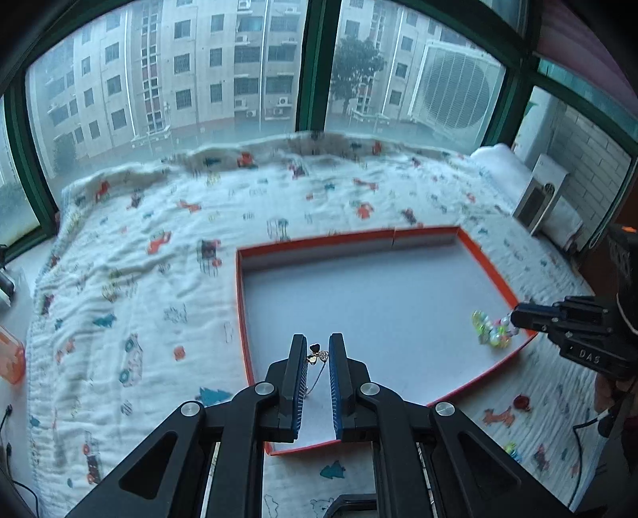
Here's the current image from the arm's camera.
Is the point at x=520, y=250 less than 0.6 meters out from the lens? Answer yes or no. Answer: yes
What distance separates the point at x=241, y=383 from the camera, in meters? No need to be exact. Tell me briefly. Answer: Along the camera's viewing axis, the point at x=241, y=383 is 0.18 meters out.
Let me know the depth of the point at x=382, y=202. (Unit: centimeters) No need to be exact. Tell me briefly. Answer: The point at x=382, y=202 has a depth from the camera of 36 centimeters.
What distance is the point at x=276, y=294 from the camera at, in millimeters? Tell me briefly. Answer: Measured from the camera, the point at x=276, y=294 is 239 millimeters away.
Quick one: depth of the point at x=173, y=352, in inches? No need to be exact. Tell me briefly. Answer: Relative to the camera, the point at x=173, y=352 sits at a depth of 7 inches.
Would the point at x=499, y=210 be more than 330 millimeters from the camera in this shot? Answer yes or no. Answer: yes
